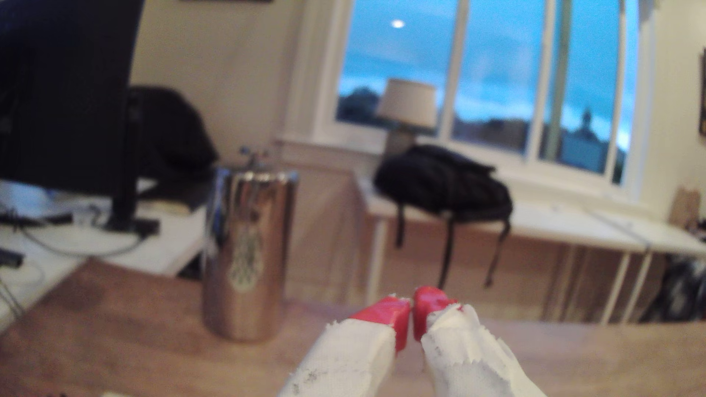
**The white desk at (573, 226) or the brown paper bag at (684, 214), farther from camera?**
the brown paper bag

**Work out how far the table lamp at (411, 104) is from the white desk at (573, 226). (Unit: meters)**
about 0.672 meters

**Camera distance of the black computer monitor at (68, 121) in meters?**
about 0.546 meters

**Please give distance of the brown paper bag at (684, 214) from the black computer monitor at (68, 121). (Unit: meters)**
about 2.500 meters

